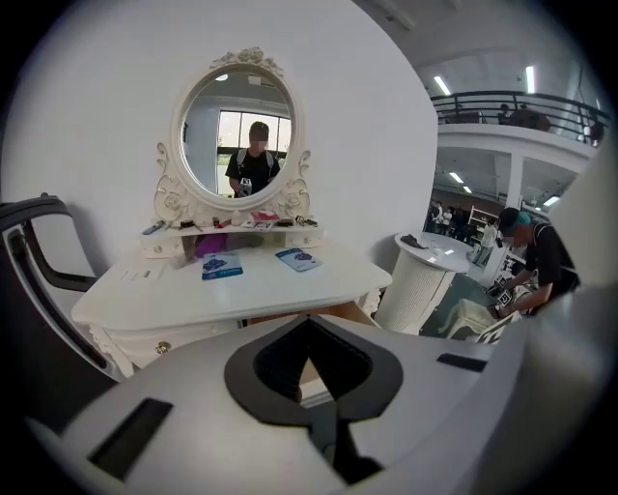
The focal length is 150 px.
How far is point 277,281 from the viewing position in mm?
384

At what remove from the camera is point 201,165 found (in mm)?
451

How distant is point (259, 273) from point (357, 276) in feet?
1.007

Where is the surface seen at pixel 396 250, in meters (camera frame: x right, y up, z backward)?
(0.813, -0.043, -1.205)

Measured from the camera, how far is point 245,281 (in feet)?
1.195

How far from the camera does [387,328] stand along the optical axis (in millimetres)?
953

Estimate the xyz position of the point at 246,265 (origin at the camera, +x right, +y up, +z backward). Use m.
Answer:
(-0.189, -0.061, -0.438)

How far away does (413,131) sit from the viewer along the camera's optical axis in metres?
0.790

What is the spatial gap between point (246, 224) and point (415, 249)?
3.107 feet

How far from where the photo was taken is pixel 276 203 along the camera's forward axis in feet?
2.004

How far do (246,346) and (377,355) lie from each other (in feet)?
0.208

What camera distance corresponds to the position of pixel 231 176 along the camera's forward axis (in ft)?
1.715

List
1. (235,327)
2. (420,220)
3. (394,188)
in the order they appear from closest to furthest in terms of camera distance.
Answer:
(235,327)
(394,188)
(420,220)

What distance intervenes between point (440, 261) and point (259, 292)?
0.948 meters

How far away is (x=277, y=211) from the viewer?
0.626 meters

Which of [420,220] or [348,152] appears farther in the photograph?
[420,220]

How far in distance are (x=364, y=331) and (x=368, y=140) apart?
92.2cm

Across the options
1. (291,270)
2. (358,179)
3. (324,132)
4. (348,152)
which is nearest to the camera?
(291,270)

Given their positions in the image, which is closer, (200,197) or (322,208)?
(200,197)

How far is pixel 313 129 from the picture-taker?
0.538 m

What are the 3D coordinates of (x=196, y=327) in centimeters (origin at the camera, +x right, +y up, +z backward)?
(-24.0, -17.7, -24.9)

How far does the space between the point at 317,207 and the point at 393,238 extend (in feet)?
2.632

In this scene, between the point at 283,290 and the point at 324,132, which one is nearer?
the point at 283,290
